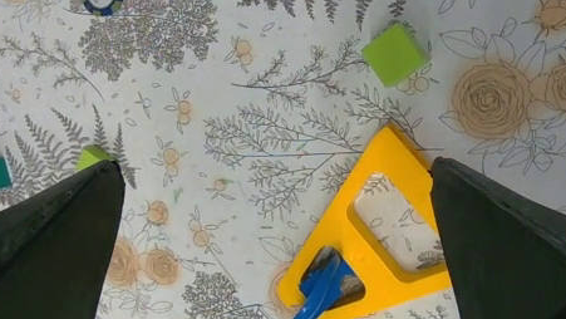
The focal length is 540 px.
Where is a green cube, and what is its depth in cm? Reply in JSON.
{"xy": [393, 54], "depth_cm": 29.0}
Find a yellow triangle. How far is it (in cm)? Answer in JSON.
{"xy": [393, 284], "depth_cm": 30.8}
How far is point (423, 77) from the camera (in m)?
0.31
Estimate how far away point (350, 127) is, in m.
0.33
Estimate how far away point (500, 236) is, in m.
0.10
